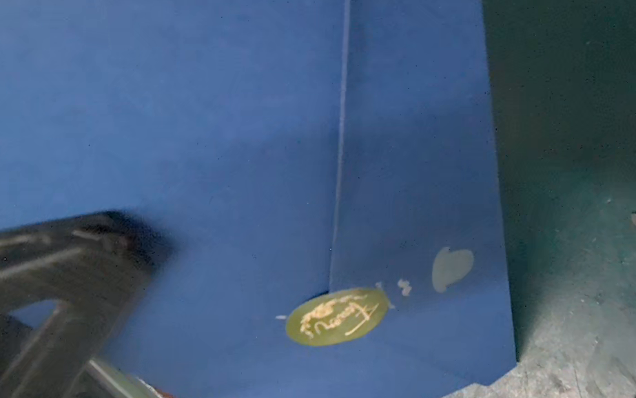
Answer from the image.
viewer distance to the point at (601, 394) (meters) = 0.205
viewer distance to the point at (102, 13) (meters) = 0.084
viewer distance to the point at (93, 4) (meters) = 0.083
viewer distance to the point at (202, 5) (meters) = 0.083
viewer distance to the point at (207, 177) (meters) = 0.109
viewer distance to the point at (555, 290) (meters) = 0.223
